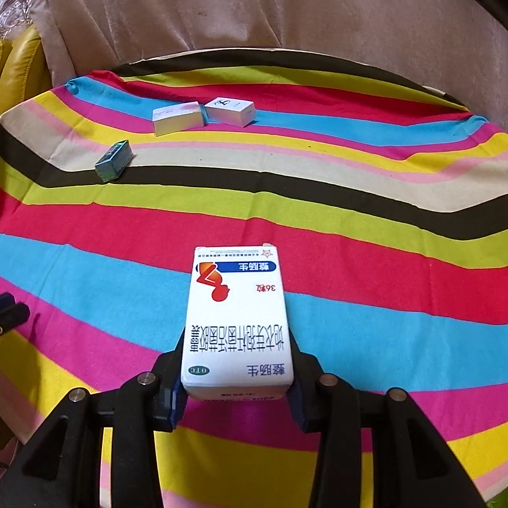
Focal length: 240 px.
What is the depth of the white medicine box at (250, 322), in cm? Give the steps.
Real size ≈ 3.9 cm
Edges: (185, 324), (287, 321)
Size in pixels = √((287 − 185)² + (324 − 321)²) = 102 px
Depth = focal length × real size / size in pixels = 240 × 3.9 / 102 = 9.2 cm
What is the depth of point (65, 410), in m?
0.052
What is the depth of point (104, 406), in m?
0.063
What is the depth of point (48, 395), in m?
0.127
